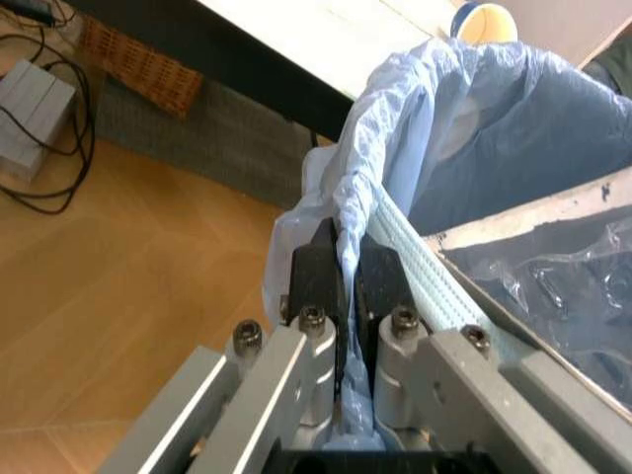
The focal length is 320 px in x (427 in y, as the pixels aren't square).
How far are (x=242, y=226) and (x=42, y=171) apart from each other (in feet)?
1.831

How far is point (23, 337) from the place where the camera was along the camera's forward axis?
67.9 centimetres

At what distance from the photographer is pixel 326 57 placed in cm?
24.8

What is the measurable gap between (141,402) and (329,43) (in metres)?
0.754

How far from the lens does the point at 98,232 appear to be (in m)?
0.849

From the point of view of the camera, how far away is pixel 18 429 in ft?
2.051

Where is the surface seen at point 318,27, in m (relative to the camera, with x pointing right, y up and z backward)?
(0.004, 0.129, -0.261)

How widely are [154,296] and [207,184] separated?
14.52 inches

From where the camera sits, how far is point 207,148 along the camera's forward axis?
3.445ft

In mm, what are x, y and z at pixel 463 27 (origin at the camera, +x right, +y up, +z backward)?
(228, 240, -482)

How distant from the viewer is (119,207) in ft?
2.975

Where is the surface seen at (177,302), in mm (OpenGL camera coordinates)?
(-385, -138, -900)

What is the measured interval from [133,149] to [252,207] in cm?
40.9

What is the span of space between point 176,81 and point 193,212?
11.94 inches

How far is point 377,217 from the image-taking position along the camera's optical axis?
0.131m

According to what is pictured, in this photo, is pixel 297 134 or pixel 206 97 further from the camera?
pixel 297 134

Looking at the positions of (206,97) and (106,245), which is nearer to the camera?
(106,245)

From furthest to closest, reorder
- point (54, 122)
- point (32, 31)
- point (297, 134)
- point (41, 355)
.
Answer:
1. point (297, 134)
2. point (32, 31)
3. point (54, 122)
4. point (41, 355)

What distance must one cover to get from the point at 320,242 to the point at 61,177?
3.286ft

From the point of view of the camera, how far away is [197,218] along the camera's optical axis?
1.043 meters

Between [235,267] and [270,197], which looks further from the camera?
[270,197]

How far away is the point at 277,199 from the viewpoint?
4.113ft

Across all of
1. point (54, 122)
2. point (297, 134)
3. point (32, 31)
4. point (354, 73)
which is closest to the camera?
point (354, 73)
